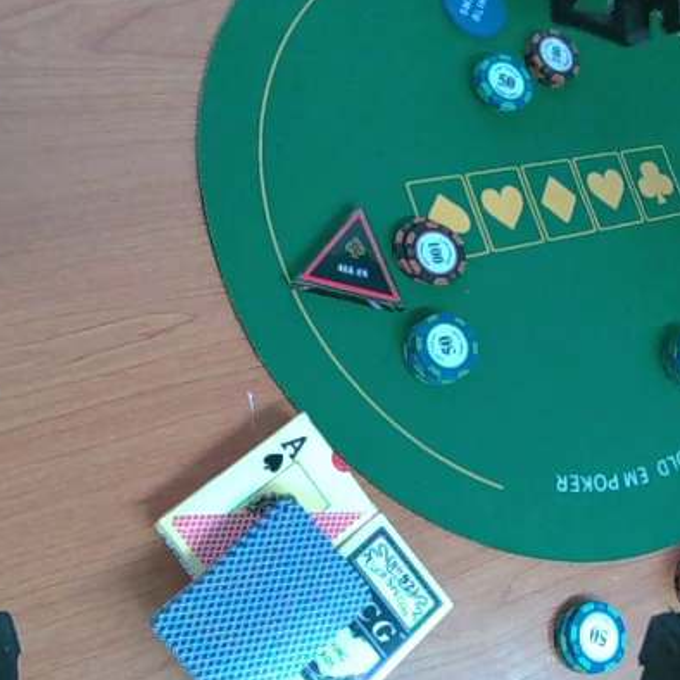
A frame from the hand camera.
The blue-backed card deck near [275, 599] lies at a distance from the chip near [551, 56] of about 0.413 m.
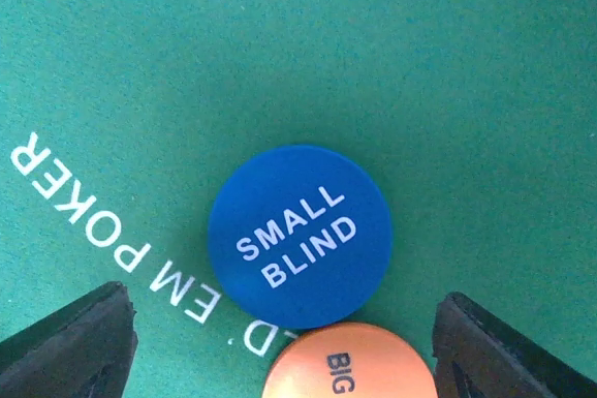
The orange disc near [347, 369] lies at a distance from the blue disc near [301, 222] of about 0.042 m.
